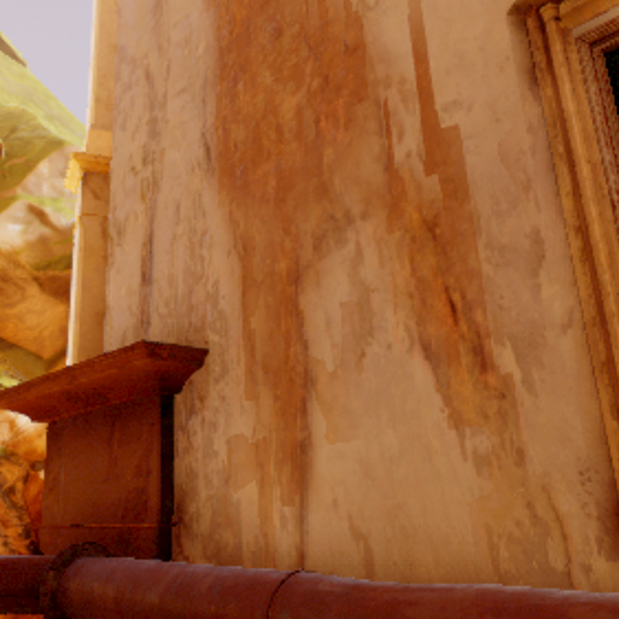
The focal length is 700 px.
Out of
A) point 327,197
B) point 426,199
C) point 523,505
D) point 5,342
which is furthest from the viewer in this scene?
point 5,342

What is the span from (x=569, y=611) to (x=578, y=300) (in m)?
1.84

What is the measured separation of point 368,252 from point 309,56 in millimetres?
1988

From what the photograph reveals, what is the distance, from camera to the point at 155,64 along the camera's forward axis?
313 inches

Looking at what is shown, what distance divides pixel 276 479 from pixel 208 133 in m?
3.45

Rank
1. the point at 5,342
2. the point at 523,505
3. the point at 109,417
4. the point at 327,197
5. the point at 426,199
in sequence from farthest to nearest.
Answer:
the point at 5,342, the point at 109,417, the point at 327,197, the point at 426,199, the point at 523,505

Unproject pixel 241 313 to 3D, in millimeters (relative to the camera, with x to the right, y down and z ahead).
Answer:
(-602, 15, 6094)

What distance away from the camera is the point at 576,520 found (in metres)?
3.82

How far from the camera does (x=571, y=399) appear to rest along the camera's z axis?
3910 millimetres

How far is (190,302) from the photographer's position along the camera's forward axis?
668 centimetres

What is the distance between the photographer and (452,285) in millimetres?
4553

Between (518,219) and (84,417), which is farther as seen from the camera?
(84,417)

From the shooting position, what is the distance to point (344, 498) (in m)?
4.97

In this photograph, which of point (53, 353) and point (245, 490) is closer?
point (245, 490)

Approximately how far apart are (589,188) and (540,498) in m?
1.77

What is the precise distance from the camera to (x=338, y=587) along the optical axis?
370 centimetres

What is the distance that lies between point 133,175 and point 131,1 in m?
2.57

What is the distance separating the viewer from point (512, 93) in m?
4.41

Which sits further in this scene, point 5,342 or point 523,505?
point 5,342

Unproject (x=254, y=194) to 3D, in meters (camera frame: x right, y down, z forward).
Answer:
(-0.50, -1.04, 6.20)

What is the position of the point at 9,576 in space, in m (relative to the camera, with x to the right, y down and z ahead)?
(-2.81, 2.46, 6.67)

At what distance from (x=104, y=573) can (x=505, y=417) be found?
3.37 metres

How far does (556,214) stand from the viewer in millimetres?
4162
